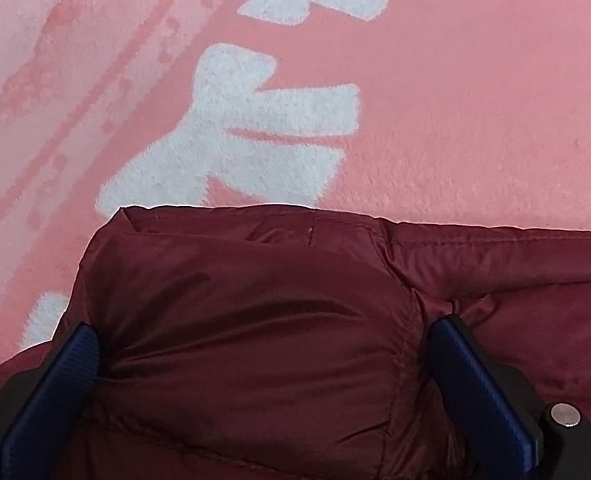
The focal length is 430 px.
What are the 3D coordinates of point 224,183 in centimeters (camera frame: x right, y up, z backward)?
(-2.7, 2.2, -16.6)

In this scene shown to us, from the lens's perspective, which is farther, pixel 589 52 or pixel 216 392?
pixel 589 52

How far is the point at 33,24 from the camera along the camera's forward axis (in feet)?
0.75

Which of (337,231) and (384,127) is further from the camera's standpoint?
(384,127)

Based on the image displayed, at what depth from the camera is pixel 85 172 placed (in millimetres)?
172

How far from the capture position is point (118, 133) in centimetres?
18.5

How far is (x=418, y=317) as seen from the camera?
0.377 feet

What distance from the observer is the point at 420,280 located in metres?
0.12

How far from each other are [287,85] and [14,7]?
0.22m

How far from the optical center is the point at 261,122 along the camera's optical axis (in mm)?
185

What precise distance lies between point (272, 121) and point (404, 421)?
0.443ft

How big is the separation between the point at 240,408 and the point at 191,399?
13 millimetres

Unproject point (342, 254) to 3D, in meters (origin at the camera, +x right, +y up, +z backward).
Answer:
(0.013, -0.004, -0.121)

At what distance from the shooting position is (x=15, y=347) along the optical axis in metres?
0.13

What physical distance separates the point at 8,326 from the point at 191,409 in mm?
85

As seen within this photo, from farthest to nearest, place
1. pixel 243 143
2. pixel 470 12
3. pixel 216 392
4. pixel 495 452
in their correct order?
pixel 470 12 → pixel 243 143 → pixel 216 392 → pixel 495 452

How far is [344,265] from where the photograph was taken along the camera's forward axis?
0.379ft

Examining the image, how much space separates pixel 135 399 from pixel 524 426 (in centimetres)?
9.1

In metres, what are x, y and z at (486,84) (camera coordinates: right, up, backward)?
(0.102, 0.079, -0.201)

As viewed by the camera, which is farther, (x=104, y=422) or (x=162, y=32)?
(x=162, y=32)

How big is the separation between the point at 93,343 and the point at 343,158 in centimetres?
11.8

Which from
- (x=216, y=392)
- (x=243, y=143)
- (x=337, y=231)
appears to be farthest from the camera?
(x=243, y=143)

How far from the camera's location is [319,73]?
205mm
